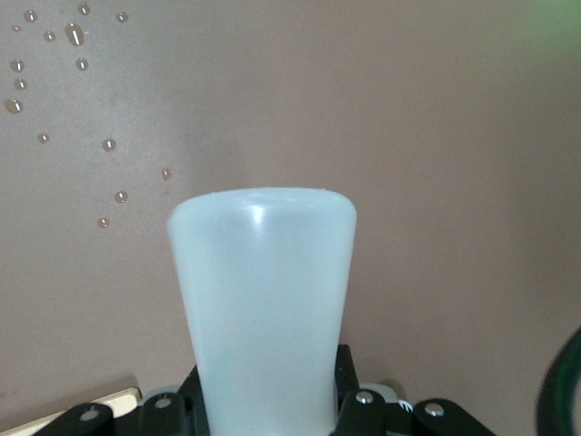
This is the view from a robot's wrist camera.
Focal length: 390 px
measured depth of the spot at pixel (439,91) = 41.2 cm.
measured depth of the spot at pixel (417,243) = 40.5 cm.
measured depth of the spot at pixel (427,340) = 40.7 cm.
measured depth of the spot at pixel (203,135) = 36.0 cm.
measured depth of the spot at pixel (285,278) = 12.0 cm.
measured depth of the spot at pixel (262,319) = 11.8 cm.
